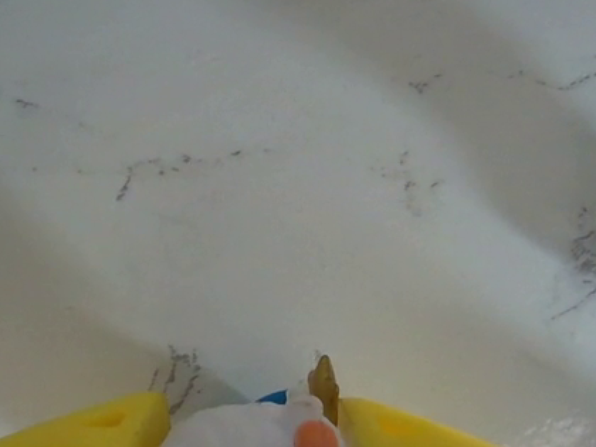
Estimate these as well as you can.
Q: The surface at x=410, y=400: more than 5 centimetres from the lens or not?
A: Yes.
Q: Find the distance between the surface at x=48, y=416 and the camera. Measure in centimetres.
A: 9.3 centimetres.
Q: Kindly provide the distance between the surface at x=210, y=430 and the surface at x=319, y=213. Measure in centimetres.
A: 4.8 centimetres.
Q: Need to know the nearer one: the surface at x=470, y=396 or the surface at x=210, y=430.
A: The surface at x=210, y=430.
